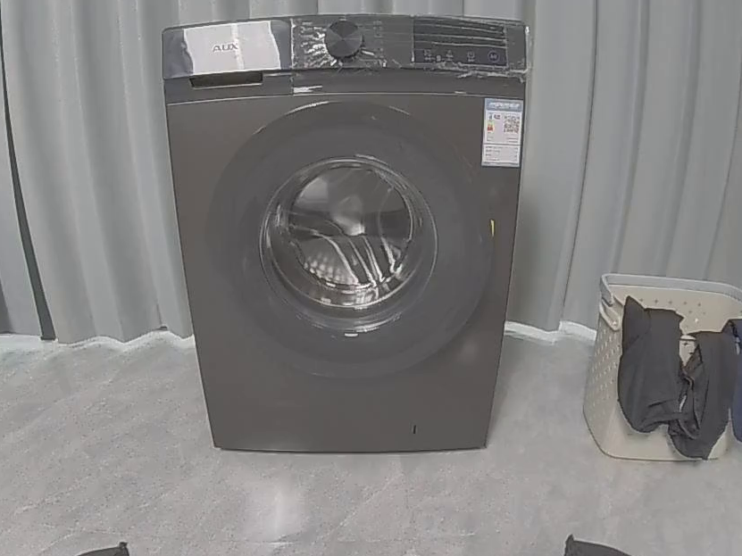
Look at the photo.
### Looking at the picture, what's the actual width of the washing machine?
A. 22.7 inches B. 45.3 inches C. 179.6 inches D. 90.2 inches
A.

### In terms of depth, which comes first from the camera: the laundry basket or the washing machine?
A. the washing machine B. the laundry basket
A.

